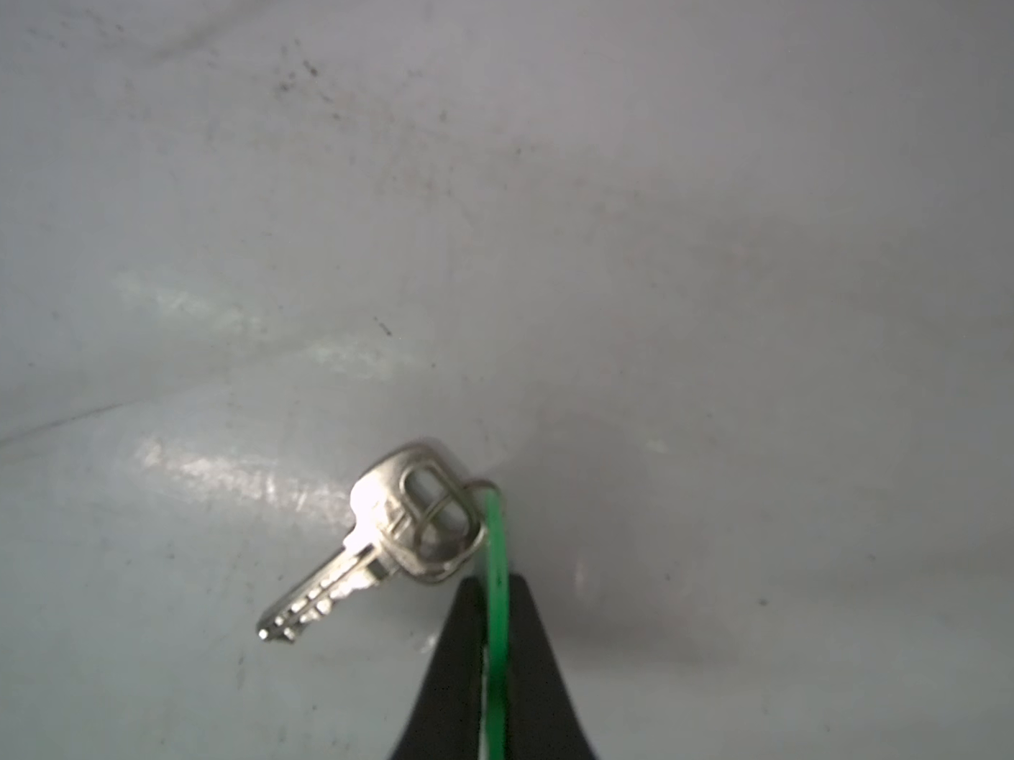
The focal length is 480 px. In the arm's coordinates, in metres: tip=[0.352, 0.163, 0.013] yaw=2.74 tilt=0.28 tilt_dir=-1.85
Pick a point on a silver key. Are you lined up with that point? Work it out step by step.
Silver key: at (408, 522)
Spot straight below the gripper: (484, 597)
Gap right in the image ~ -0.014 m
Gap up in the image ~ 0.016 m
Image right, in the arm's axes = (cos(yaw), sin(yaw)) = (cos(2.74), sin(2.74)) = (-0.920, 0.391)
Image up, in the arm's axes = (-sin(yaw), cos(yaw)) = (-0.391, -0.920)
Move = gap right * image right + gap up * image up = -0.014 * (-0.920, 0.391) + 0.016 * (-0.391, -0.920) = (0.007, -0.020) m
Goal = tip + move = (0.352, 0.163) + (0.007, -0.020) = (0.359, 0.143) m
Length of the move = sqrt(0.007**2 + (-0.020)**2) = 0.021 m
Lined up (within 0.02 m)? 0.021 >= 0.02, so no
